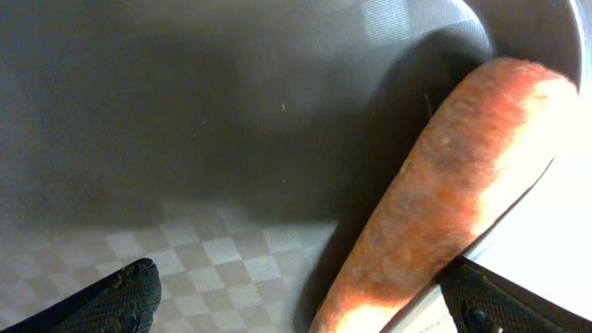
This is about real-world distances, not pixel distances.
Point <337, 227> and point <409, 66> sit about two inches from each other.
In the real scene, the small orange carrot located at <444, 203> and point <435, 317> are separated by three inches, point to point.
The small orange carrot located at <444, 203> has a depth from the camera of three inches.
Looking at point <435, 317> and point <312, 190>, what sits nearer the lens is point <312, 190>.
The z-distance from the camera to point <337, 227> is four inches.
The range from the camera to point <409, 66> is three inches.
